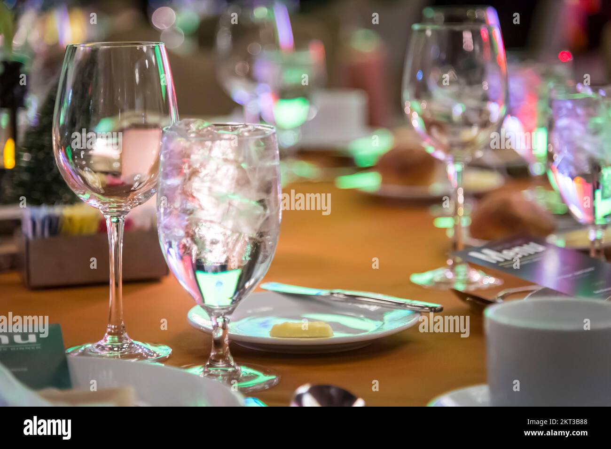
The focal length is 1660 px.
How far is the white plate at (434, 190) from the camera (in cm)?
173.2
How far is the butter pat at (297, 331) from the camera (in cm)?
113.9
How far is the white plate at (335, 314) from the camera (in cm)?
118.1
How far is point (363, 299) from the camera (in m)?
1.213
